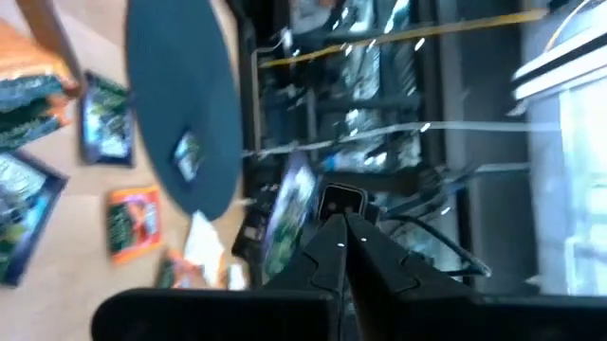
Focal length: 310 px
[request] Would the point at x=543, y=205 be farther from the viewpoint than the dark sachet at x=288, y=210? Answer yes or no.
[reply] Yes
[request] Say which is nearer to the lens: the point at x=205, y=258 or the point at x=440, y=79.
[reply] The point at x=205, y=258
[request] Estimate the distance from the camera to the point at x=467, y=201. Roughly is fine.
[reply] 9 ft
[request] Which has more distance from the camera: the point at x=542, y=268 or the point at x=402, y=236?
[reply] The point at x=542, y=268
[request] Has the point at x=573, y=95 got more than 5 ft of space between it and the camera? Answer yes or no.
[reply] Yes
[request] Estimate the real-world distance between the point at x=467, y=201 and the point at x=440, y=79. Roughly is fine.
[reply] 4 ft
